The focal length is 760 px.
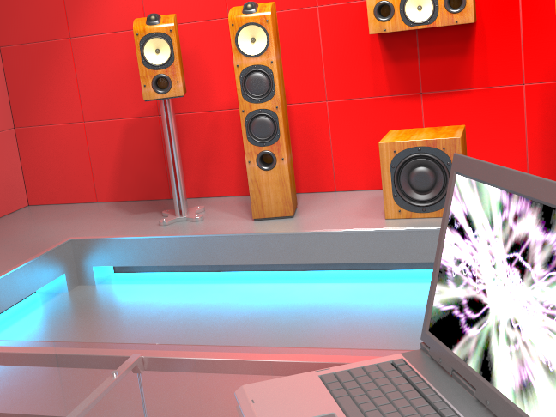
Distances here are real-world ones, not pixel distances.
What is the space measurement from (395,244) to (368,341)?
0.64 metres

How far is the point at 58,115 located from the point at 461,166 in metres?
3.94

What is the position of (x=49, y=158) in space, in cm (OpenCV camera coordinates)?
(-142, -31, 467)

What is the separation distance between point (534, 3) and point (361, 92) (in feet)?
3.08

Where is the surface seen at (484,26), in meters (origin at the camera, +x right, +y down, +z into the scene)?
(1.02, -0.90, 3.76)

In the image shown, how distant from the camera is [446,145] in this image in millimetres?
3356

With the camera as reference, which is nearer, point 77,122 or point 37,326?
point 37,326

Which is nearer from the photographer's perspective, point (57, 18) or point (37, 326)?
point (37, 326)

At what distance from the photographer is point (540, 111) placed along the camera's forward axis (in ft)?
12.4

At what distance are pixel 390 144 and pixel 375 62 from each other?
0.71 meters

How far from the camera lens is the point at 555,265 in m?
0.79

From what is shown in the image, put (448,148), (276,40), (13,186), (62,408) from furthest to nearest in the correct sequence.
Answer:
(13,186)
(276,40)
(448,148)
(62,408)

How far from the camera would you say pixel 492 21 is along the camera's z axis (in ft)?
12.3

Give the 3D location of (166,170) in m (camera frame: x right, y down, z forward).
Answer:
(-0.66, -0.23, 4.46)

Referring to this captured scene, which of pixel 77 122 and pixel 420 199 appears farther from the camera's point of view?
pixel 77 122

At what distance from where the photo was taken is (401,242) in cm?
334

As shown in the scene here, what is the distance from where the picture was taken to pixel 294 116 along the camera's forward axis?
415cm

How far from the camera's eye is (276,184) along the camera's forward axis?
370 cm

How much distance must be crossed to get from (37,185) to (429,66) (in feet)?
8.24

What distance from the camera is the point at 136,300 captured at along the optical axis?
140 inches

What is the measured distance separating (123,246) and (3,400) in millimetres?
2689

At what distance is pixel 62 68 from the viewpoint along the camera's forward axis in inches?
177

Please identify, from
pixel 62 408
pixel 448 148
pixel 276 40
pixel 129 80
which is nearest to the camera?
pixel 62 408
